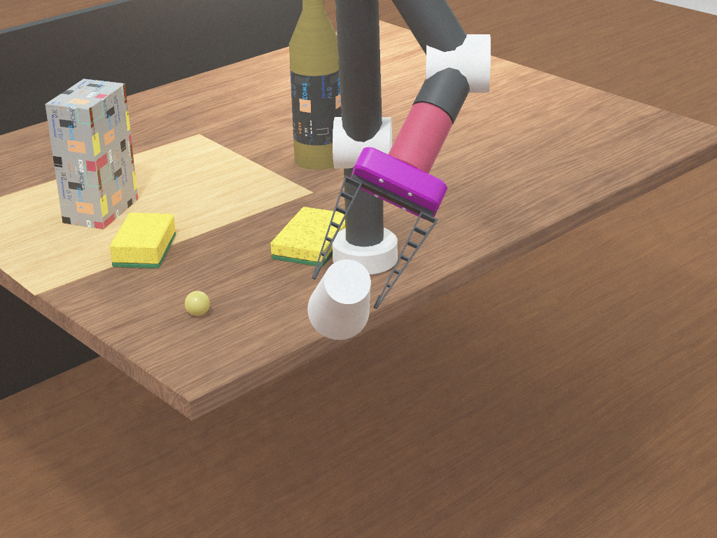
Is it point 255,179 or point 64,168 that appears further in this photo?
point 255,179

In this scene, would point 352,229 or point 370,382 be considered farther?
point 370,382

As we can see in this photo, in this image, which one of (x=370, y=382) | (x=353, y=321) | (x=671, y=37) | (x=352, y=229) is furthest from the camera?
(x=671, y=37)

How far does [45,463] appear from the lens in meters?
2.307

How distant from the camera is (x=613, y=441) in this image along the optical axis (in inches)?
91.76

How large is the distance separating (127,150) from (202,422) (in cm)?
75.6

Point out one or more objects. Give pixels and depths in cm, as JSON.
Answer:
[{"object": "box", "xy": [92, 153], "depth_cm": 172.1}, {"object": "cup", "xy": [341, 300], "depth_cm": 128.3}]

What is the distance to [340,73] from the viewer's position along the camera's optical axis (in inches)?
59.69

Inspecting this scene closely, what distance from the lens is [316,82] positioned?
187.4cm

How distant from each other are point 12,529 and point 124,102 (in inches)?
31.75

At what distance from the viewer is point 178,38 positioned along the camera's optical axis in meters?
2.477

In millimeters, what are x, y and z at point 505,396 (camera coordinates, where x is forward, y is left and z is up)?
(2465, -283, -245)

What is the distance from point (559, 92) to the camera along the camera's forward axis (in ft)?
7.227

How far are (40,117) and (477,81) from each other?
116.1cm

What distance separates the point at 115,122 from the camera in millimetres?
1765

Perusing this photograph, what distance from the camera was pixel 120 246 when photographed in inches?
65.52

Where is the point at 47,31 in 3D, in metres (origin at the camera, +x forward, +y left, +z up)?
(2.277, 0.554, 0.423)

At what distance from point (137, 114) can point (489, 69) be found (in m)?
0.911
